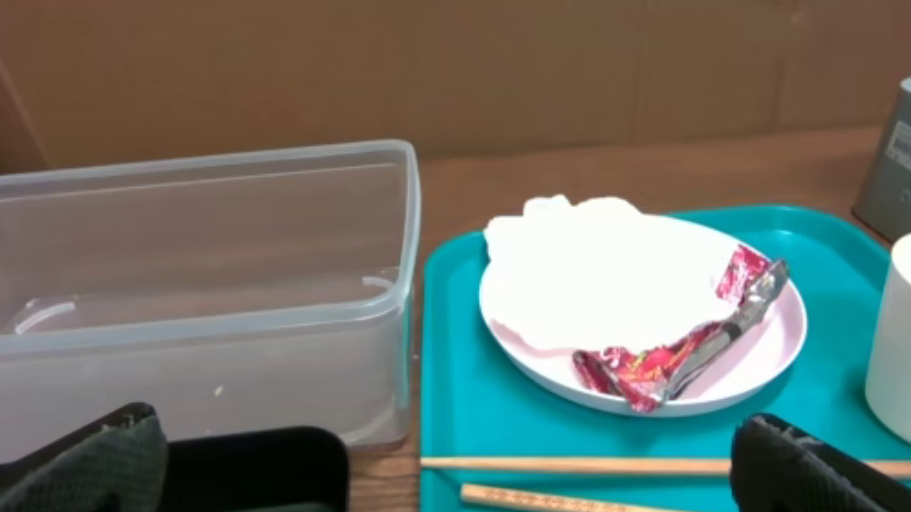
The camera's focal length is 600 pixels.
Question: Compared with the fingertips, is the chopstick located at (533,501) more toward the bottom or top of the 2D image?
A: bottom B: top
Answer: A

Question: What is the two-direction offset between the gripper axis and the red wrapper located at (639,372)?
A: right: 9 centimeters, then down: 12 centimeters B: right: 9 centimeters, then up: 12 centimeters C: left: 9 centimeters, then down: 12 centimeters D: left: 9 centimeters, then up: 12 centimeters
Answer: A

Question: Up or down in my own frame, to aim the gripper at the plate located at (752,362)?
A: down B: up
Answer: A

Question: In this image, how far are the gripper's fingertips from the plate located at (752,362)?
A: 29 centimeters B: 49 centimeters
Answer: A

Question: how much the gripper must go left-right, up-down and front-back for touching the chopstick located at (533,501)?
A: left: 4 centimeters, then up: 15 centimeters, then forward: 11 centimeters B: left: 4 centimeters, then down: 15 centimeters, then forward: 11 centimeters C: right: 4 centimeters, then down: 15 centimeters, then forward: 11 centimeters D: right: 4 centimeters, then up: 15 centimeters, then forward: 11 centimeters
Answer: C

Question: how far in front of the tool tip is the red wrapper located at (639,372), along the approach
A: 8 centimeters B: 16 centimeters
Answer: B

